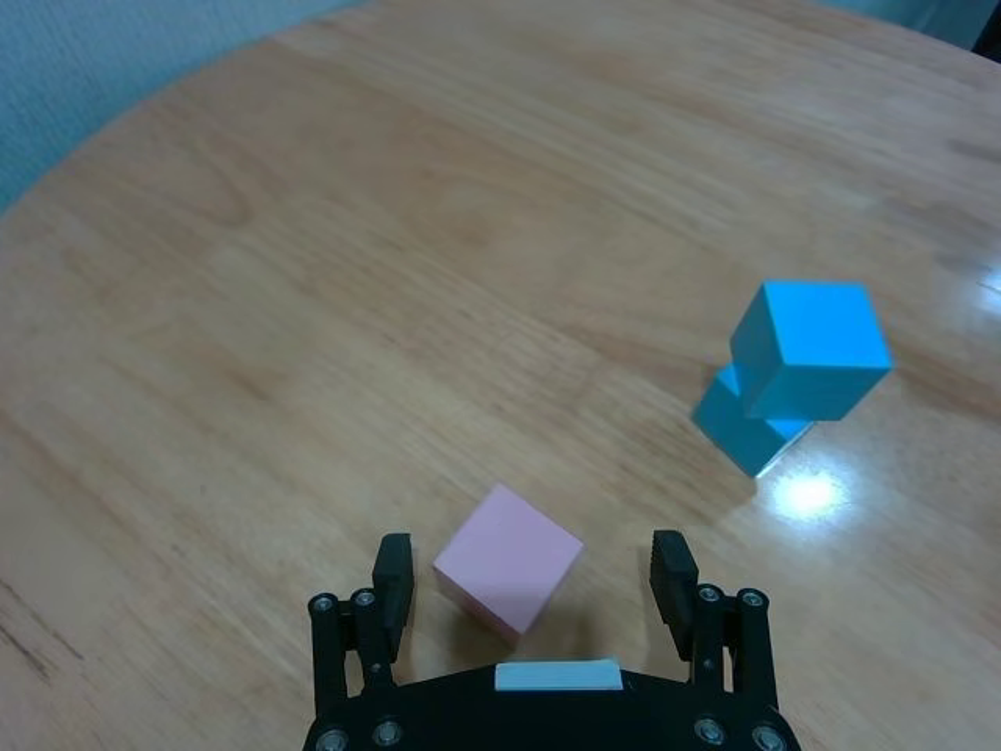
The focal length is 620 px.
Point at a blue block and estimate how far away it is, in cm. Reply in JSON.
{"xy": [810, 352], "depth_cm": 16.7}
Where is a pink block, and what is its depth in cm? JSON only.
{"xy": [509, 556], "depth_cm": 16.6}
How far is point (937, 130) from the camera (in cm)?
31.1
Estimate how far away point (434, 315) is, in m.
0.247
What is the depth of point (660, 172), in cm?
29.3
